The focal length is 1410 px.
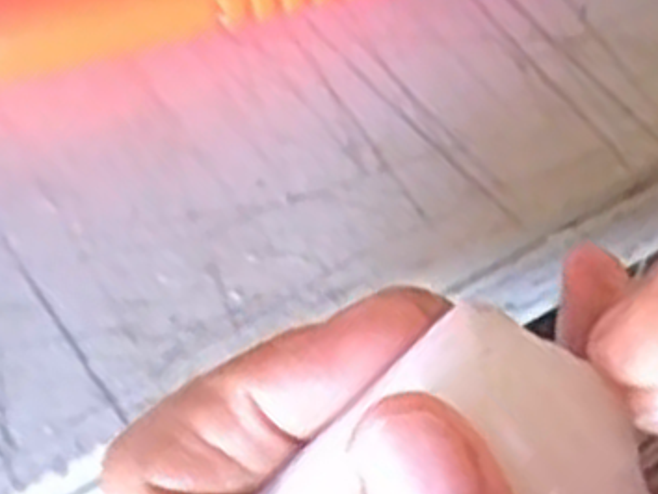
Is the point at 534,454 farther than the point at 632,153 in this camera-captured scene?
No

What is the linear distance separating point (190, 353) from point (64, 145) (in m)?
0.046

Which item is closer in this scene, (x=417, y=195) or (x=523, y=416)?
(x=523, y=416)

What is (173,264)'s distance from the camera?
25.0cm

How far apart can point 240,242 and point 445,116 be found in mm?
45

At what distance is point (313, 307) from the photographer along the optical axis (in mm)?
248

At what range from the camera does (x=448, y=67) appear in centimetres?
26.5

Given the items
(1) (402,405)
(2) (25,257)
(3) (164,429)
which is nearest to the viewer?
(1) (402,405)

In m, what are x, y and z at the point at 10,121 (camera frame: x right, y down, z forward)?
(-0.058, -0.023, 0.259)

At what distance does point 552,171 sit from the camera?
0.258m

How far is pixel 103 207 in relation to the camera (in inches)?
10.02

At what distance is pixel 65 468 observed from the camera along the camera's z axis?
0.237 metres

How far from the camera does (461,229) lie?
25.4 centimetres

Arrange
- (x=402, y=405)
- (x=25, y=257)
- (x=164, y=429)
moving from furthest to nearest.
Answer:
(x=25, y=257), (x=164, y=429), (x=402, y=405)

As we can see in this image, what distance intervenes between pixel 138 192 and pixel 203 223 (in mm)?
13

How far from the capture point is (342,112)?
0.858 feet

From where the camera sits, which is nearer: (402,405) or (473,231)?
(402,405)

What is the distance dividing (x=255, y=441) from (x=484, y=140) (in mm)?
95

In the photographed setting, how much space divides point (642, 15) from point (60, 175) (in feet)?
0.374

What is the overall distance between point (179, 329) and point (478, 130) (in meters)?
0.066

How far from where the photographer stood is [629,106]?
0.263m

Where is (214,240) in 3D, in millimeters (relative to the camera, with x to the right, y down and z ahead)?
(-20, -1, 252)

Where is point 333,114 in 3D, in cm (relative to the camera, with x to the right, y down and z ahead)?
(0.1, -2.5, 26.2)
